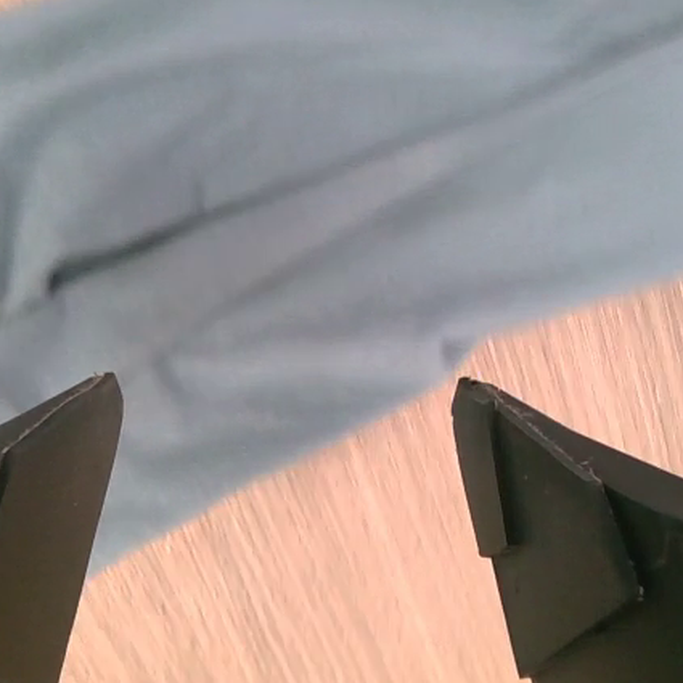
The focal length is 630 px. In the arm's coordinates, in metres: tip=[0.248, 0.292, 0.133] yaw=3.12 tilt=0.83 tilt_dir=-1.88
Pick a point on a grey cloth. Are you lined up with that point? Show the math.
Grey cloth: pixel (253, 179)
Going straight down, the gripper lands at: (207, 337)
Error right in the picture ~ 0.019 m
Error up in the picture ~ 0.065 m
Picture right, in the arm's axes = (cos(yaw), sin(yaw)) = (cos(3.12), sin(3.12)) = (-1.000, 0.022)
Picture up, in the arm's axes = (-sin(yaw), cos(yaw)) = (-0.022, -1.000)
Move = error right * picture right + error up * picture up = 0.019 * (-1.000, 0.022) + 0.065 * (-0.022, -1.000) = (-0.020, -0.065) m
Goal = tip + move = (0.248, 0.292) + (-0.020, -0.065) = (0.228, 0.227) m
Distance to move = sqrt((-0.020)**2 + (-0.065)**2) = 0.068 m
Lined up (within 0.02 m)? 0.068 >= 0.02, so no
